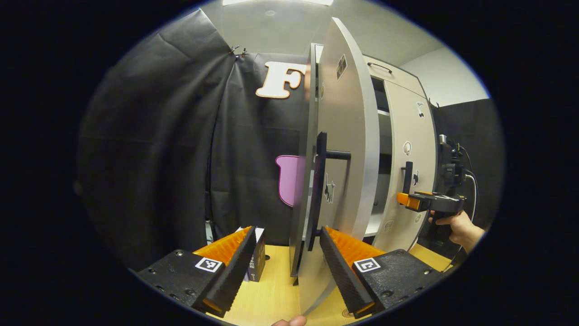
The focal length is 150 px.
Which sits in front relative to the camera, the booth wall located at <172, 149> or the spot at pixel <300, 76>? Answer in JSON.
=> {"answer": "booth wall located at <172, 149>"}
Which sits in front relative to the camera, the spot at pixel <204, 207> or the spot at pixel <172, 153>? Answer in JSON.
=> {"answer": "spot at pixel <172, 153>"}
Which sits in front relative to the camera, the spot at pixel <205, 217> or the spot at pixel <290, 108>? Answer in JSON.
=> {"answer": "spot at pixel <205, 217>"}
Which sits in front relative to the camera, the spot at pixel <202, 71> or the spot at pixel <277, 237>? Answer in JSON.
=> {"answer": "spot at pixel <202, 71>"}
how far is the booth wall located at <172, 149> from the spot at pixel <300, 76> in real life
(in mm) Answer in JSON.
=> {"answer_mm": 753}
